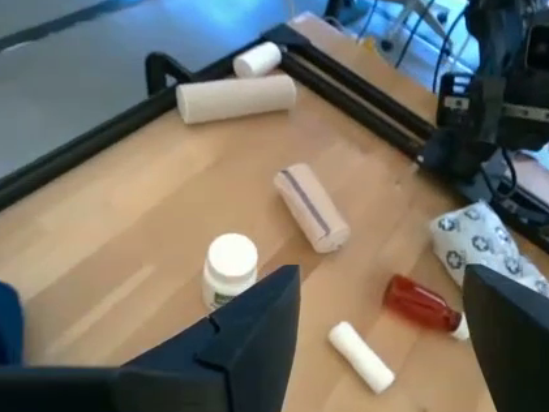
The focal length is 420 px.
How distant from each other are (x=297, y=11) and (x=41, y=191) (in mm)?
2195

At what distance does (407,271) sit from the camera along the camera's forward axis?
0.512 m

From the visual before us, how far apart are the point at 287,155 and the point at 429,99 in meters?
0.303

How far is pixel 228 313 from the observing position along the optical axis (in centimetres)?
7.8

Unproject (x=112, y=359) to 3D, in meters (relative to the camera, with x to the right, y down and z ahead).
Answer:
(-0.147, 0.142, 0.410)

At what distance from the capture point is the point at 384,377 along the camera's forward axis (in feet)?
1.347

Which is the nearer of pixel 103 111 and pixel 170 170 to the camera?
pixel 170 170

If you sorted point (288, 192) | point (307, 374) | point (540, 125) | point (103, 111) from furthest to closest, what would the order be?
1. point (103, 111)
2. point (288, 192)
3. point (307, 374)
4. point (540, 125)

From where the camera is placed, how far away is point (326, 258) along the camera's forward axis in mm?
505

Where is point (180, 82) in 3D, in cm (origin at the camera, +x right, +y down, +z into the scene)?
(-12.6, -16.8, 60.2)

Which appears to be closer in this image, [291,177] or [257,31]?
[291,177]

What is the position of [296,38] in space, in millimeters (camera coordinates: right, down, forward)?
(39, -279, 707)

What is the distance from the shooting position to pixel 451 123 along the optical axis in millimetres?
418

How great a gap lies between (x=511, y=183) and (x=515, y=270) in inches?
6.82

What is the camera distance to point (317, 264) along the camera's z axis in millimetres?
499

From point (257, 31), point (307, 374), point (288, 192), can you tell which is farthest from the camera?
point (257, 31)

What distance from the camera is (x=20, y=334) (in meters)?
0.376

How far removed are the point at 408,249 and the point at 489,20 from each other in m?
0.376

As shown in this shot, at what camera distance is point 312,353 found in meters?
0.438

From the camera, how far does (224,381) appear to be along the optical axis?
5.9 centimetres

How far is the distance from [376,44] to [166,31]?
106.0cm

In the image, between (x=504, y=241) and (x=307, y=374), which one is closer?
(x=307, y=374)

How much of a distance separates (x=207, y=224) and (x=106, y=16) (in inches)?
74.50
